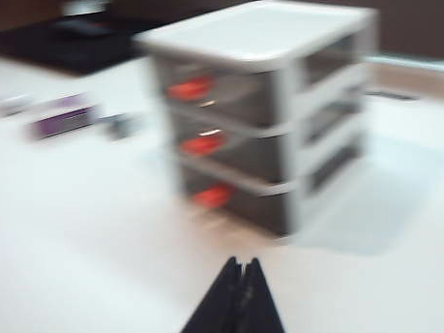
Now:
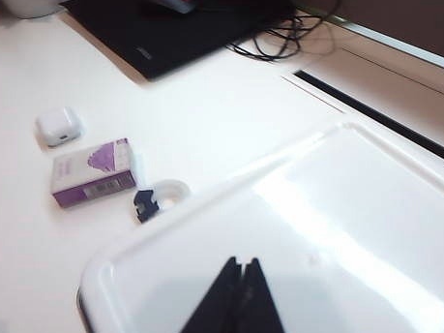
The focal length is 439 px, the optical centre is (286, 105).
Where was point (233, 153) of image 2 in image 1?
hidden
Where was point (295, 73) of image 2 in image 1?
hidden
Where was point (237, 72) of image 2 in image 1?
hidden
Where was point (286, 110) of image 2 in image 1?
hidden
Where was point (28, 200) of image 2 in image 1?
[5, 142]
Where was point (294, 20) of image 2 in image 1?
hidden
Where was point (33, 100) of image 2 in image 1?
out of view
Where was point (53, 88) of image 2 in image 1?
out of view
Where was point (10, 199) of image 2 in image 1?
out of view
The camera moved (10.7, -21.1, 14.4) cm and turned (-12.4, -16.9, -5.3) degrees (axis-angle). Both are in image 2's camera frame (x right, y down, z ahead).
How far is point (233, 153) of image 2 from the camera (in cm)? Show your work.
In image 1: hidden, so can't triangulate
Depth by eye ≈ 51.8 cm
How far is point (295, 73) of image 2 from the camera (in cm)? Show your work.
In image 1: hidden, so can't triangulate
Depth by eye ≈ 66.0 cm
